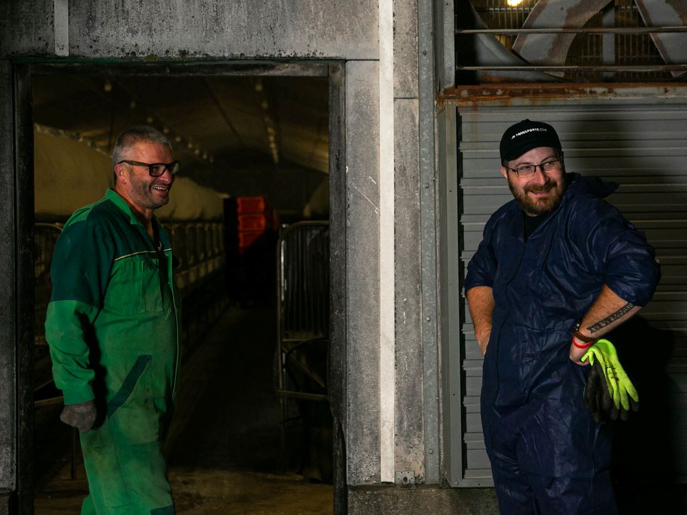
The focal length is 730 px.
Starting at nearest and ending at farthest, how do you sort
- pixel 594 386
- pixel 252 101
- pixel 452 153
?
1. pixel 594 386
2. pixel 452 153
3. pixel 252 101

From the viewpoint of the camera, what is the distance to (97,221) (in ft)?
10.1

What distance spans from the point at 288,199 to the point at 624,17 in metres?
23.2

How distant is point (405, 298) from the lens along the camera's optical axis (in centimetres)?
410

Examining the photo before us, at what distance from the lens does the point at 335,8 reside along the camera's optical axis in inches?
160

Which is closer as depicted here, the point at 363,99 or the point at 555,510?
the point at 555,510

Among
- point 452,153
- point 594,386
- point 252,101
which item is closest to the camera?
point 594,386

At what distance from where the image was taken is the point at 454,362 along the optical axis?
3.91 meters

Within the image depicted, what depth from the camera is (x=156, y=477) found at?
122 inches

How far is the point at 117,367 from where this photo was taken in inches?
122

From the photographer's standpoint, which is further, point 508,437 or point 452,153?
point 452,153

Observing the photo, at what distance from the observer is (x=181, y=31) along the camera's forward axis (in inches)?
158

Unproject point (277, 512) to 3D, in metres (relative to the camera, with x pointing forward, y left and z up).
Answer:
(4.93, 0.45, -1.73)

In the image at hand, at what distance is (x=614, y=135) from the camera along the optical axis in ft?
13.0

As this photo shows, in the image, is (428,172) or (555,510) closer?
(555,510)

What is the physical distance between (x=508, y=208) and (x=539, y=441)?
99 cm

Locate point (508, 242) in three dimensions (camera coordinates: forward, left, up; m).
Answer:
(3.05, -0.69, 0.06)

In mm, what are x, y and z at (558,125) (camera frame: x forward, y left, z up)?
(3932, -1161, 711)

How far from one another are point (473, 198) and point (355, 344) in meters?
1.05

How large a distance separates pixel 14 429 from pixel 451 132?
9.53 ft

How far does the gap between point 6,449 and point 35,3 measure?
2463 millimetres

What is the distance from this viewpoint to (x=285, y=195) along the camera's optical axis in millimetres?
26855

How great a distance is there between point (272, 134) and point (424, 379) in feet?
42.9
